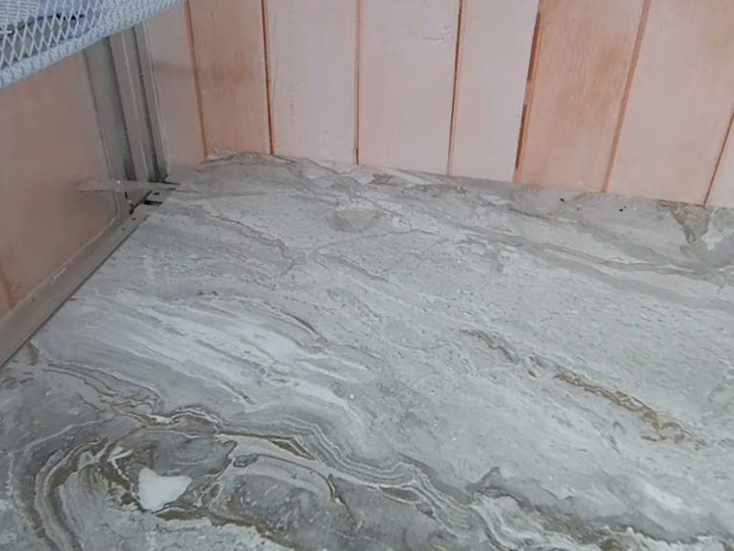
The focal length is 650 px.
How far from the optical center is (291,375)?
0.310 metres

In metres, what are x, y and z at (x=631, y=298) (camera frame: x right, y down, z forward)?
(0.153, 0.013, 0.365)

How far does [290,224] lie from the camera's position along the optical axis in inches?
16.79

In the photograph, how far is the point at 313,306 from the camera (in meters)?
0.354

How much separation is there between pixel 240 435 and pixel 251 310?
0.286 feet

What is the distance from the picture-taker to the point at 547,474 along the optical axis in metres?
0.261

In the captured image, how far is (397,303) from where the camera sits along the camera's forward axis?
1.173 ft

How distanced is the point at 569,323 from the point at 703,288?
0.096 meters

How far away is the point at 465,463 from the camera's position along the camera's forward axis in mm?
266

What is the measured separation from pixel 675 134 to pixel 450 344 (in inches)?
9.51

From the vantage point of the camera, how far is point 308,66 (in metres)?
0.479

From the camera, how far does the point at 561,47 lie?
437 millimetres

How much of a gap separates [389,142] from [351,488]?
0.292 m

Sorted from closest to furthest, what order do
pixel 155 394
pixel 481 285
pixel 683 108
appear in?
pixel 155 394 → pixel 481 285 → pixel 683 108

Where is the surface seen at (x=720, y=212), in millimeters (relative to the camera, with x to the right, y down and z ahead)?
(252, -41, 450)

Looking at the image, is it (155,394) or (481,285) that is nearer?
(155,394)

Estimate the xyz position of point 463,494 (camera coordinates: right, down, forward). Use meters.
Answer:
(0.039, 0.083, 0.254)

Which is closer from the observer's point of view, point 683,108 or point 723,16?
point 723,16

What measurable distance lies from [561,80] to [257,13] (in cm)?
21.5

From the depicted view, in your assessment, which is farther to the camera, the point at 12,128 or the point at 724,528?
the point at 12,128

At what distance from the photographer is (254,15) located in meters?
0.470

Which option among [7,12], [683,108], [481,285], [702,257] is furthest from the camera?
[683,108]

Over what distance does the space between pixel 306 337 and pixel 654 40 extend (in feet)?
0.963
